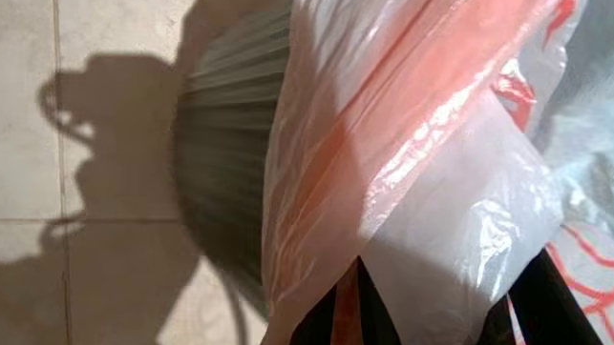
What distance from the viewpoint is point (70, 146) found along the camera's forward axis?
0.455 m

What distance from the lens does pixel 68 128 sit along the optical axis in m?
0.454

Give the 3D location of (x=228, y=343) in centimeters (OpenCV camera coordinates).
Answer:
(-5.9, 13.2, 47.4)

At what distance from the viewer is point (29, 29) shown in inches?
17.54

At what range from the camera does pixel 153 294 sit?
1.533 ft

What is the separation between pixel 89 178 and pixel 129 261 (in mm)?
66

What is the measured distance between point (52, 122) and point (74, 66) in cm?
4.2

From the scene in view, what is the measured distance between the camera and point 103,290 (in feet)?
1.517

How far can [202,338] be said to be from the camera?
472 millimetres

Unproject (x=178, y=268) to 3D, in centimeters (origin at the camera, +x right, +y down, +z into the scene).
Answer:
(-9.5, 7.3, 46.9)

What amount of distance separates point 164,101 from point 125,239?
0.105 metres

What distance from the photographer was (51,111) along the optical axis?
1.481 feet

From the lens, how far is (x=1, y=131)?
0.448 metres

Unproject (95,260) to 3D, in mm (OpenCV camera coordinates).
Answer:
(-152, 65, 461)

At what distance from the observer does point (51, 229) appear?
0.456m
